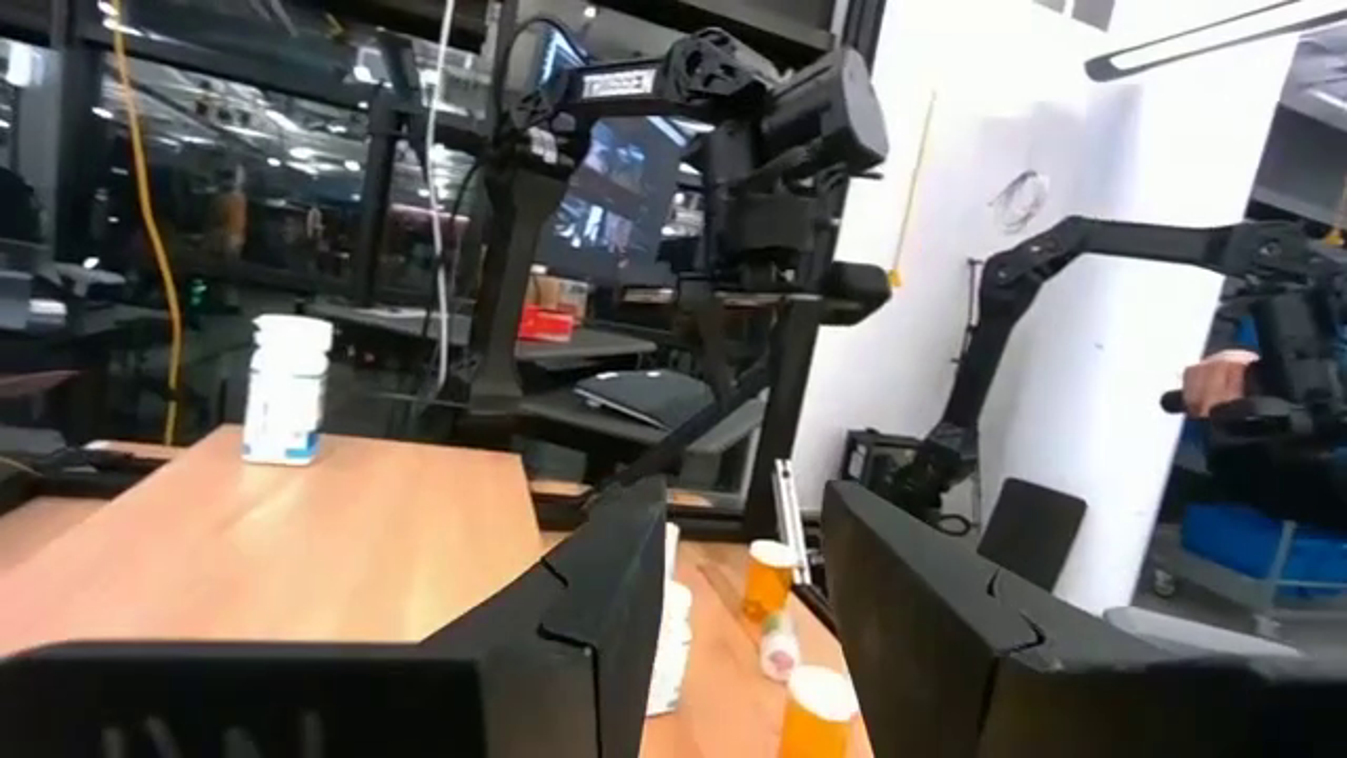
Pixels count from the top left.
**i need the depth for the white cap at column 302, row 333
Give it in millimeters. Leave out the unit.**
378

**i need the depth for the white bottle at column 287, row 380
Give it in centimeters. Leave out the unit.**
37.6

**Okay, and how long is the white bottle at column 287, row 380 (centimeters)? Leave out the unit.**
8.5

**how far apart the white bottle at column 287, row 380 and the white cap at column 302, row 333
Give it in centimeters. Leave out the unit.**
2.7

